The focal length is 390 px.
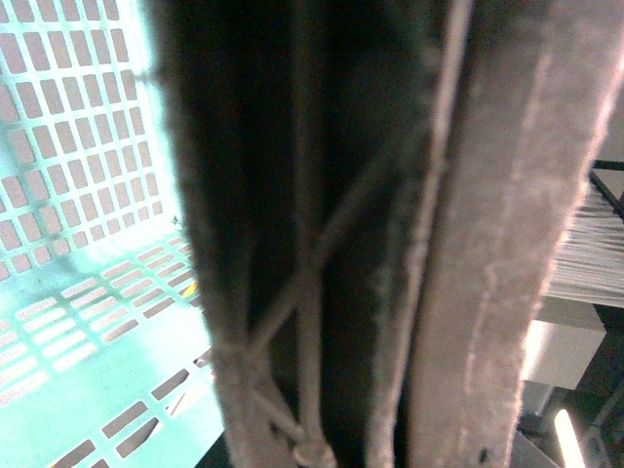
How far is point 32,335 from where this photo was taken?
24.1cm

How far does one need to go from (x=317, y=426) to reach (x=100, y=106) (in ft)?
0.925

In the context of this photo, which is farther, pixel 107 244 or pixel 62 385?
pixel 107 244

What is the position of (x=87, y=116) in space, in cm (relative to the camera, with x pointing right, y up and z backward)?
(-15.4, 8.4, -26.4)

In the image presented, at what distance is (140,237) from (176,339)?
11.0 centimetres

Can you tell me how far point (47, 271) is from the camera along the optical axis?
275mm

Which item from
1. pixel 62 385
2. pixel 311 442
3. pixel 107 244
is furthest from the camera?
pixel 107 244

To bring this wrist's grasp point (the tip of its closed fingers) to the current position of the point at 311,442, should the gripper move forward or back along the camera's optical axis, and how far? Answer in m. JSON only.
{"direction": "back", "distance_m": 0.042}

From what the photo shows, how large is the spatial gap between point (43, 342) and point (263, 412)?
0.240 meters

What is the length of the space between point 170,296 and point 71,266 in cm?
8.0

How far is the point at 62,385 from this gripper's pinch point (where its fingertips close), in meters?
0.199

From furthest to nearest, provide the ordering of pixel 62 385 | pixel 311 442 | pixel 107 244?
pixel 107 244 → pixel 62 385 → pixel 311 442

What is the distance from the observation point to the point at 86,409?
0.675 feet

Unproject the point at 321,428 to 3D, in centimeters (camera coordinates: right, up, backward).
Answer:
(0.2, -3.0, -6.2)

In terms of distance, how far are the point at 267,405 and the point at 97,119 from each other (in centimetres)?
27.5

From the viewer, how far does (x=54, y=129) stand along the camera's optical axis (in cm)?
25.4

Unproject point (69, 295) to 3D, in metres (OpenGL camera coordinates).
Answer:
(-0.167, -0.039, -0.267)

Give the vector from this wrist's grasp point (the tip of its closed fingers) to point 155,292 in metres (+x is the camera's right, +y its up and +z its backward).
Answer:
(-0.120, -0.018, -0.171)

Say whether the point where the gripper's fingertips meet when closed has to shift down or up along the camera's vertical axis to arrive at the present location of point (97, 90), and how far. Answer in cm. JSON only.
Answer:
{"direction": "up", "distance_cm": 12.1}

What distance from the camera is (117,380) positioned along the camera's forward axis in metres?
0.219

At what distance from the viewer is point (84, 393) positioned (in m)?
0.213

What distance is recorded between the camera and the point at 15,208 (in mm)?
251

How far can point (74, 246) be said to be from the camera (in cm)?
28.5

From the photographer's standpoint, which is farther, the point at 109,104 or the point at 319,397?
the point at 109,104

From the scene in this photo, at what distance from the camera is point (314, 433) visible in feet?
0.199

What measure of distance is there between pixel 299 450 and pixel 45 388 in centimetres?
22.0

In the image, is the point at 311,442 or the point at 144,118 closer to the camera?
the point at 311,442
